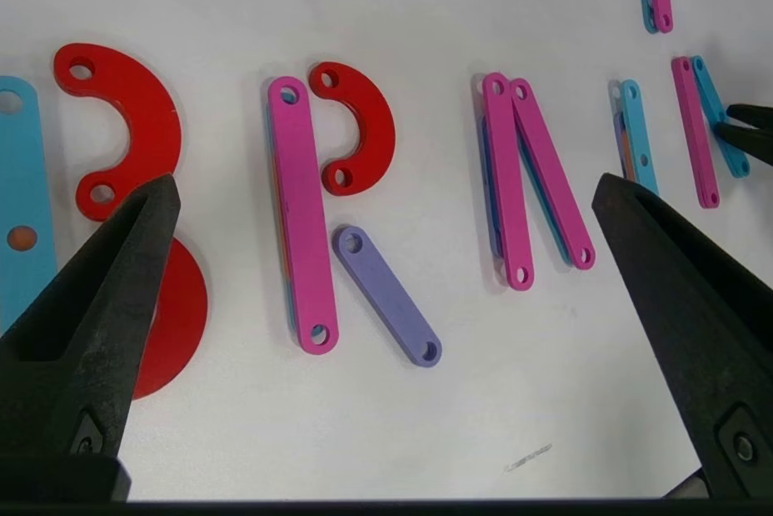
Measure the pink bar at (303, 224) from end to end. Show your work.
True size ~ 13.1 cm
Opposite edges: (285, 76), (319, 353)
Apparent size = sqrt((319 - 285)**2 + (353 - 76)**2) = 279 px
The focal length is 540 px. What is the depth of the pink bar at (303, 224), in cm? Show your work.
Depth = focal length * true size / apparent size = 540 * 13.1 / 279 = 25.4 cm
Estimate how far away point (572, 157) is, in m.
0.367
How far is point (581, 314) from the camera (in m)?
0.353
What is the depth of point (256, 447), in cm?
23.9
